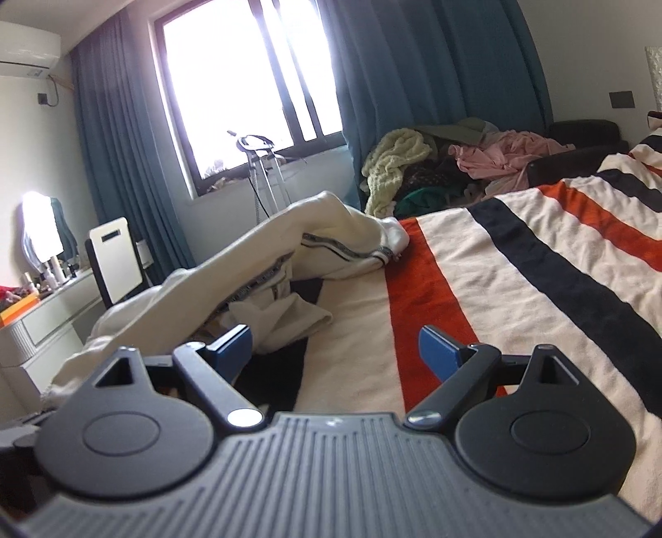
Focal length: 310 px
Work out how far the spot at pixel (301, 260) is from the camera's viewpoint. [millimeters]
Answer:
605 millimeters
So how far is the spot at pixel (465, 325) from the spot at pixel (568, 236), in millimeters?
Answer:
309 millimeters
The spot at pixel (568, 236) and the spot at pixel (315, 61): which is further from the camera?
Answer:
The spot at pixel (315, 61)
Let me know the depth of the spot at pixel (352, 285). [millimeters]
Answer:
546 millimeters
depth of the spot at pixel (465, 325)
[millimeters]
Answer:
339 millimeters
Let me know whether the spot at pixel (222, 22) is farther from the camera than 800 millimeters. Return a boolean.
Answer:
True
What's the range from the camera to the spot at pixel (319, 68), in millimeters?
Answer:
1724 millimeters
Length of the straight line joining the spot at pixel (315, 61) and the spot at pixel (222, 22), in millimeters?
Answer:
811 millimeters
